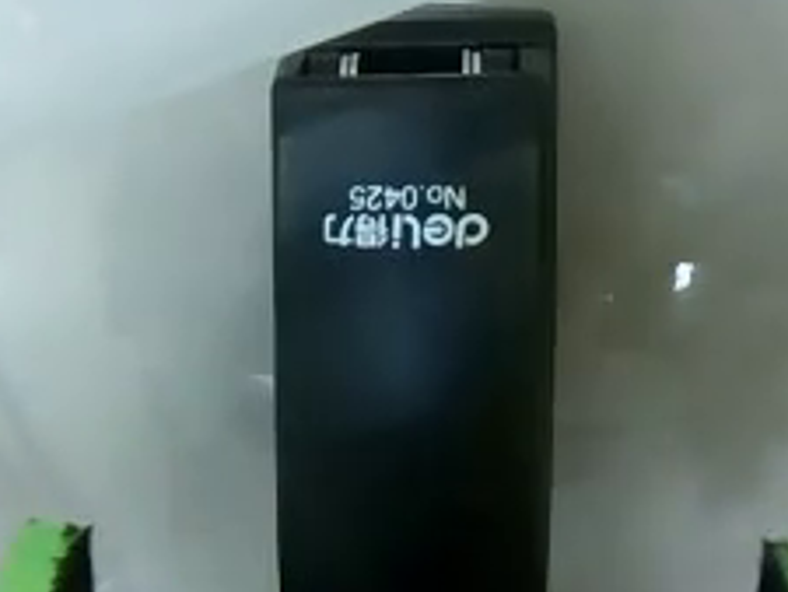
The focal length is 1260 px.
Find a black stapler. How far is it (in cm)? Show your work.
Location: (415, 471)
Edges: (278, 488), (551, 488)
Apparent span = 551 − 278 = 273 px
Physical span ≈ 2.7 cm
Depth = focal length × physical span / apparent span = 1260 × 2.7 / 273 = 12.5 cm
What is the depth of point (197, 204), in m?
0.17
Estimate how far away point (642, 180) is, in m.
0.16
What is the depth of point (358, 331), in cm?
12.7
